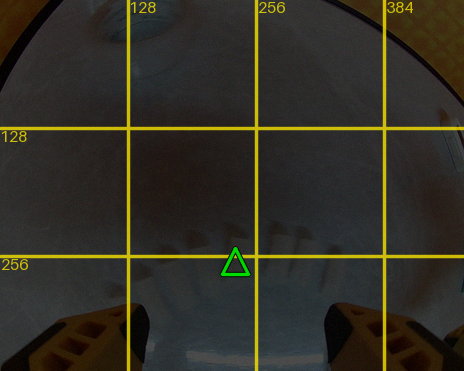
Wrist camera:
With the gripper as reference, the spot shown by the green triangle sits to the right.
